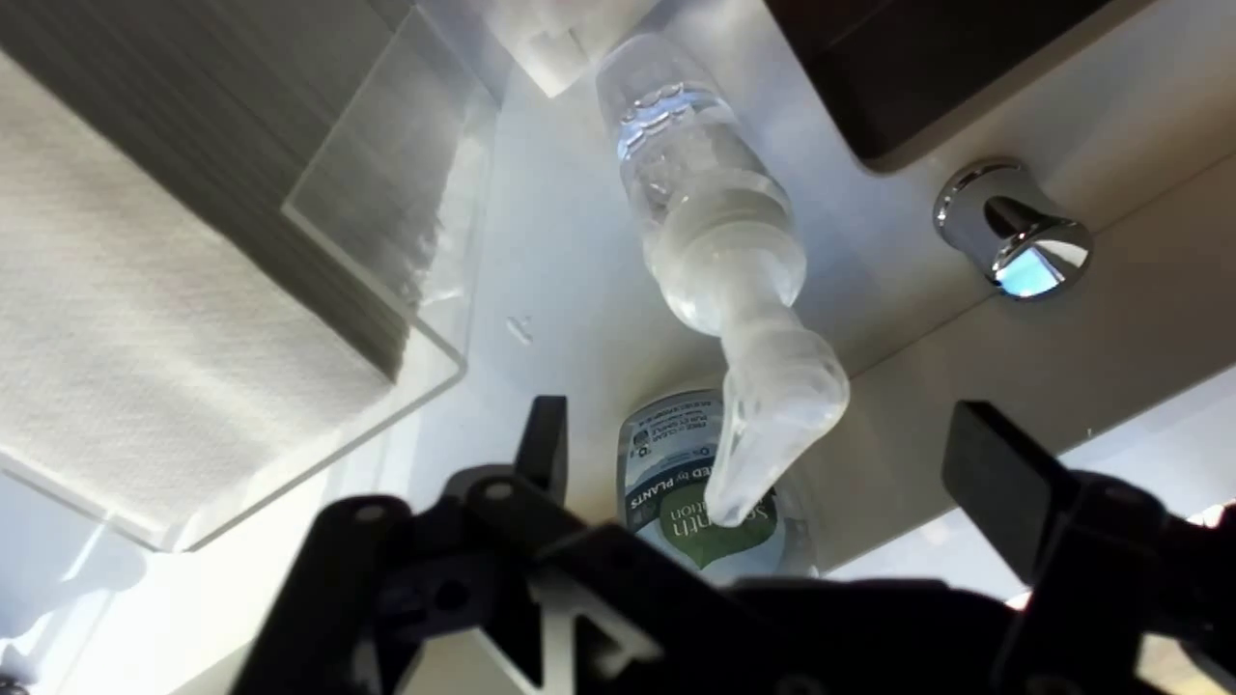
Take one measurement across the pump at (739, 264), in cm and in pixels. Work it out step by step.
Actual span ≈ 4.1 cm
Edge pixels: (659, 286), (803, 248)
Apparent span = √((803 − 659)² + (286 − 248)²) = 149 px
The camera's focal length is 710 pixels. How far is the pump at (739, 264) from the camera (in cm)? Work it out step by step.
Distance = focal length × actual span / apparent span = 710 × 4.1 / 149 = 19.5 cm
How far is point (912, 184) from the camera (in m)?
0.33
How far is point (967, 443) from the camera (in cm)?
15.3
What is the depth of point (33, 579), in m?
0.43
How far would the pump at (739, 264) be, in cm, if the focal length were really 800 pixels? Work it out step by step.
Distance = focal length × actual span / apparent span = 800 × 4.1 / 149 = 22.0 cm
